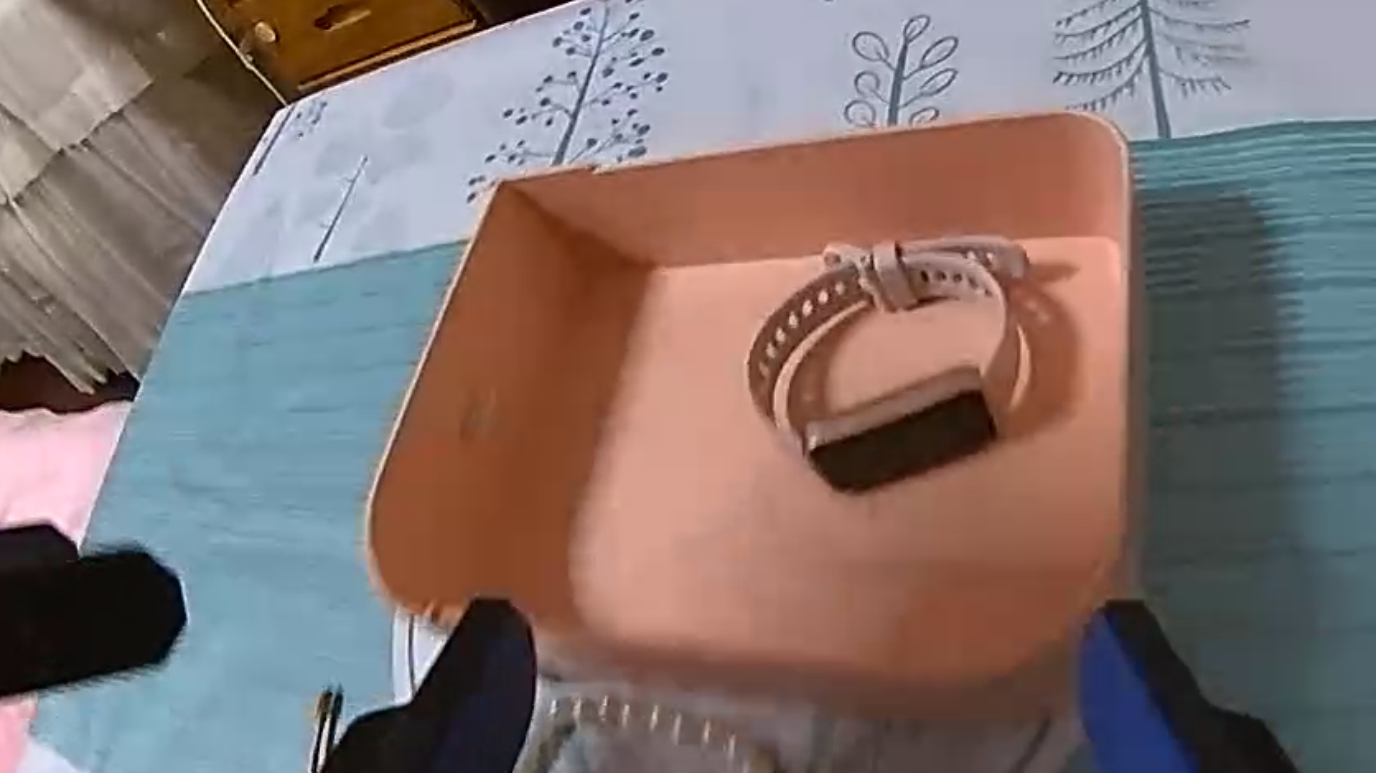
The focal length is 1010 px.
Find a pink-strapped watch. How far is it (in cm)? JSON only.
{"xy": [926, 424], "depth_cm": 22.0}
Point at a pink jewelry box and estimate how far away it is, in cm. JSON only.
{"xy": [577, 462], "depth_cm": 27.4}
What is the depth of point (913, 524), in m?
0.23
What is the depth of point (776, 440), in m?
0.25
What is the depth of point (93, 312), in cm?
145.3
